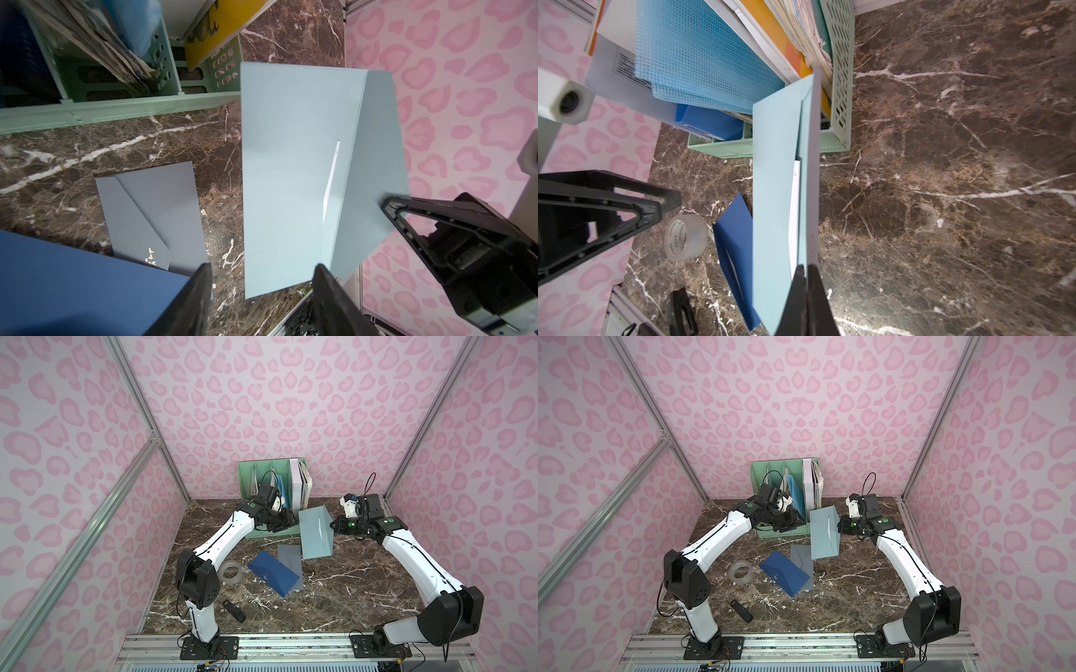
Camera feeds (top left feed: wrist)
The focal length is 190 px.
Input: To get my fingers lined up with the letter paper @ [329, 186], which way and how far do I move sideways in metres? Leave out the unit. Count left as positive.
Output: -0.067
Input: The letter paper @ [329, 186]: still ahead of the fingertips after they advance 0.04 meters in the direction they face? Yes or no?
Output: Yes
